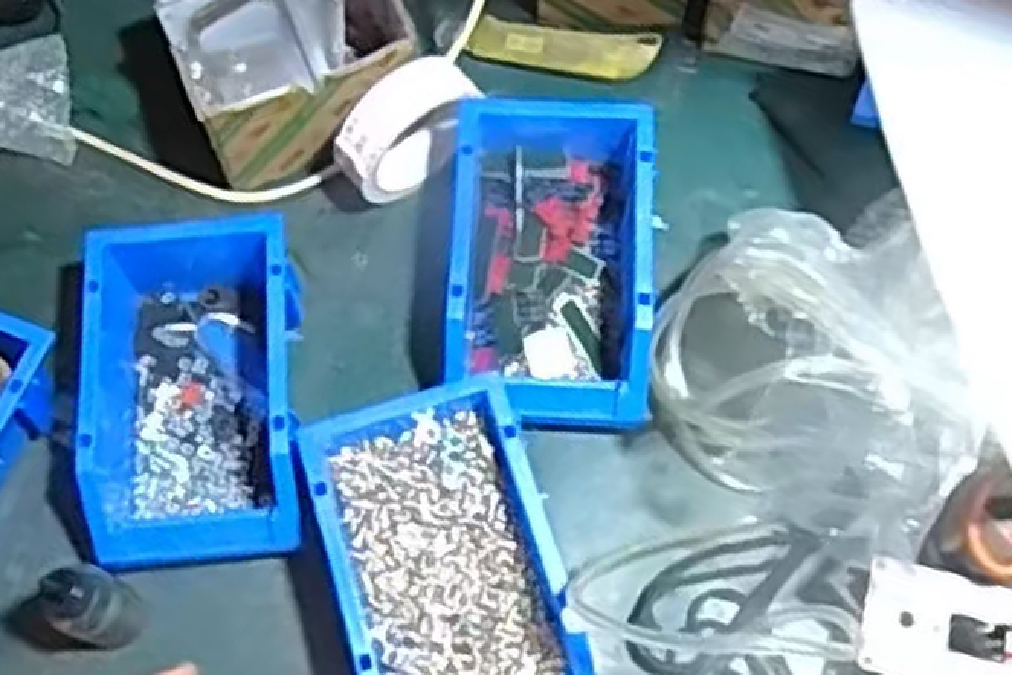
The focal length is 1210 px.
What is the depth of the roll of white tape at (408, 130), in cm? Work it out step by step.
Endpoints: (350, 181), (462, 69)
Real size ≈ 9.7 cm
Size in the image = √((462 − 350)² + (181 − 69)²) = 158 px
Depth = focal length × real size ÷ size in the image = 1210 × 9.7 ÷ 158 = 74.3 cm
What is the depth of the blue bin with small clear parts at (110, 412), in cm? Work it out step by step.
Endpoints: (175, 222), (189, 563)
Real size ≈ 19.4 cm
Size in the image = √((189 − 175)² + (563 − 222)²) = 341 px
Depth = focal length × real size ÷ size in the image = 1210 × 19.4 ÷ 341 = 68.8 cm
